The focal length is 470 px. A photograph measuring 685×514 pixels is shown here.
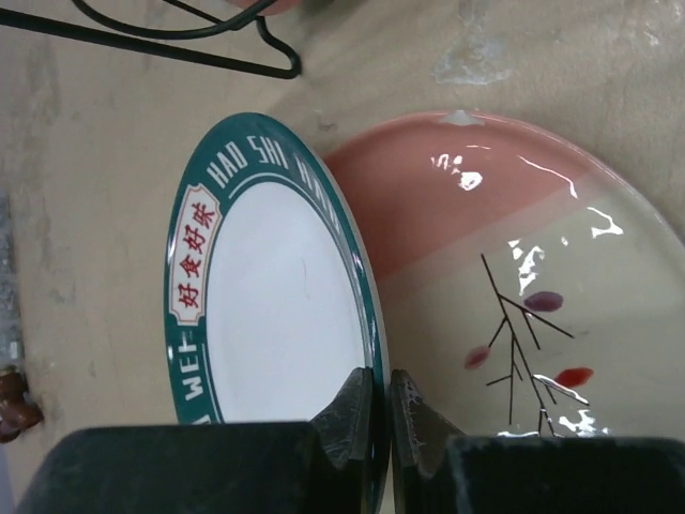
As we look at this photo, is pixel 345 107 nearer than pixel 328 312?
No

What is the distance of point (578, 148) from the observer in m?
0.140

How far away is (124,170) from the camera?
0.366 meters

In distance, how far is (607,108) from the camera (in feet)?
0.462

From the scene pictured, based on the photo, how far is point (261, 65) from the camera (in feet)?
0.728

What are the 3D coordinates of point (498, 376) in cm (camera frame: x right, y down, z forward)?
(5.7, 4.3, 16.3)

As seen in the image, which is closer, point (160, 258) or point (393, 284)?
point (393, 284)

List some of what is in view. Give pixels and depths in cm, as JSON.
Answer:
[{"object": "blue-green-rimmed white plate", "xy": [271, 301], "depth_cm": 22.0}]

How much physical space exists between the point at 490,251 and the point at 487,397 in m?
0.054

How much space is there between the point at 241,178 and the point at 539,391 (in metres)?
0.151

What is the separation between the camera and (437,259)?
176 mm

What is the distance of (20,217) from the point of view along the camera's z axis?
0.537m

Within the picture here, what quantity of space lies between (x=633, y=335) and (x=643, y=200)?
4.1cm

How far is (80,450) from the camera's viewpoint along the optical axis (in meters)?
0.034

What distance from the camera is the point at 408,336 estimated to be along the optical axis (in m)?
0.187

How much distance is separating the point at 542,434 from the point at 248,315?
0.468ft

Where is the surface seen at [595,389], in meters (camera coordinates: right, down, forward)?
(0.082, 0.043, 0.142)

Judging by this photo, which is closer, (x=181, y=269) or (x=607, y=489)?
(x=607, y=489)
